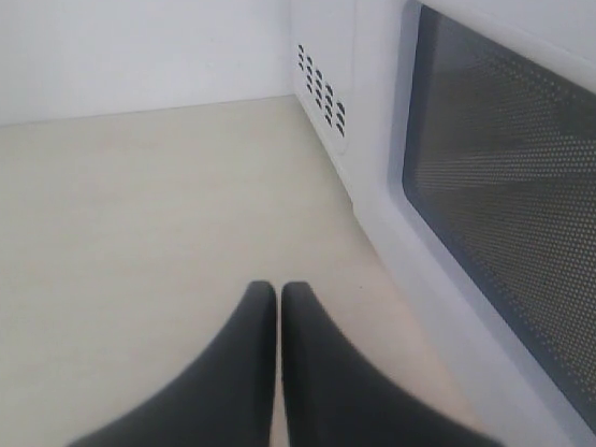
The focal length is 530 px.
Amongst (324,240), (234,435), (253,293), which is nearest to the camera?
(234,435)

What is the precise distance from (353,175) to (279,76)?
28.7 cm

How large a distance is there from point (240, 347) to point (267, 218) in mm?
397

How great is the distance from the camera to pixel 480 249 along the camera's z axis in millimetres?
291

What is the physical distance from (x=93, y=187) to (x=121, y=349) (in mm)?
228

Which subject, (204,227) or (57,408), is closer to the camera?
(57,408)

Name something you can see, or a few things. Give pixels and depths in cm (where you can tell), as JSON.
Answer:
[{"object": "pale table", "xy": [103, 205], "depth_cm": 50.3}, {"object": "dark shiny window", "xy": [521, 238]}]

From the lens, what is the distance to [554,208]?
22.8 cm

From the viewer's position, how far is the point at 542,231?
0.24m

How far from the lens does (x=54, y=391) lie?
333 mm

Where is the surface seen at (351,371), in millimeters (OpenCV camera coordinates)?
(8, 21, 77)

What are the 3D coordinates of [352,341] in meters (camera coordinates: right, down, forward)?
(0.037, 0.079, 0.361)

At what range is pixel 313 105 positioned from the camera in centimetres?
58.5

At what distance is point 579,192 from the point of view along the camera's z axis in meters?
0.21

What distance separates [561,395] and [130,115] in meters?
0.58

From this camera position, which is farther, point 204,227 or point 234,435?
point 204,227

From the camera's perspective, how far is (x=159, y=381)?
13.27 inches

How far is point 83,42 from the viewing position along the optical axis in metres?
0.60
